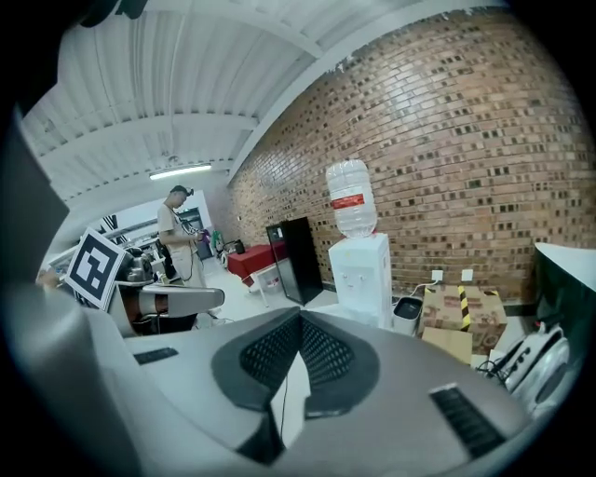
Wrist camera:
So which is further, pixel (238,265) or the dispenser at (362,271)?
Answer:
pixel (238,265)
How far away from the viewer does pixel (295,206) sit? Roughly is fine.
Answer:
1.8 m
Estimate the depth separation of pixel (224,144) relative to pixel (361,131). Roughly is fine.
Answer:
1.4 m
Report the depth value at pixel (266,302). Roughly is fine.
Answer:
1.7 m
Estimate how far from the lens pixel (203,136) is. Roughly is fine.
Answer:
1.8 m
How far is pixel (224,144) to the dispenser at (362,271)? Roughly is fine.
Answer:
3.2 m
